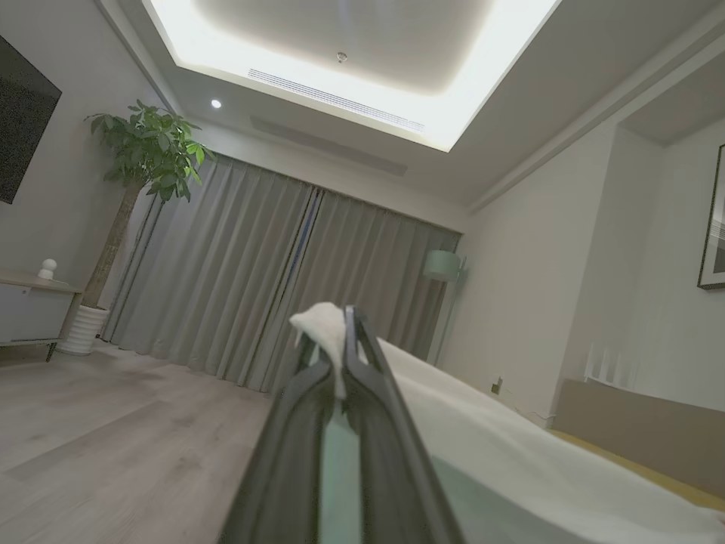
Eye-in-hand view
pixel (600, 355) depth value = 165.1 cm.
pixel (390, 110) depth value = 289.0 cm.
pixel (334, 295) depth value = 345.1 cm.
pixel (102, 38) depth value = 226.2 cm.
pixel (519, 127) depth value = 247.6 cm.
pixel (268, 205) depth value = 356.5 cm.
